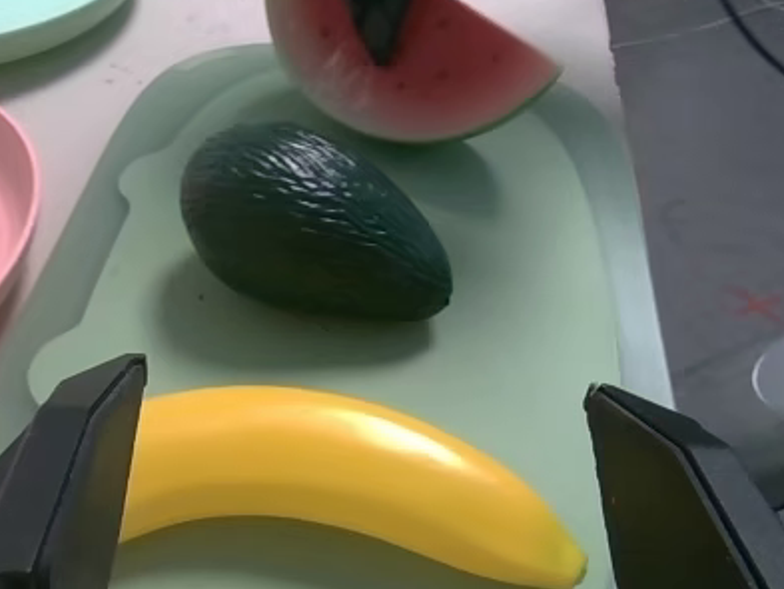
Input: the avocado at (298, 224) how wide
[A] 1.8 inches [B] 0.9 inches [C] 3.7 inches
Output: [A]
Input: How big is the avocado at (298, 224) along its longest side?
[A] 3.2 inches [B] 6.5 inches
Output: [A]
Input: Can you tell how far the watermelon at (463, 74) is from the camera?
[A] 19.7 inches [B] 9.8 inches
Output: [B]
